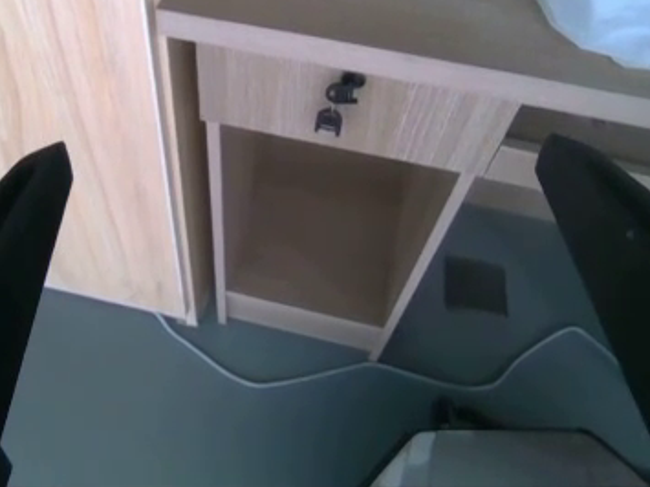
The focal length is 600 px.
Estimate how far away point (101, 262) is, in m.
0.915
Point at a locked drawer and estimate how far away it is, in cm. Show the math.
Location: (422, 125)
Opposite edges: (201, 83), (501, 139)
Apparent size = √((501 - 201)² + (139 - 83)²) = 305 px
Actual size ≈ 29.2 cm
Distance from the camera = focal length × actual size / apparent size = 600 × 29.2 / 305 = 57.4 cm
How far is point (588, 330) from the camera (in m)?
1.092
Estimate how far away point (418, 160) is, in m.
0.608
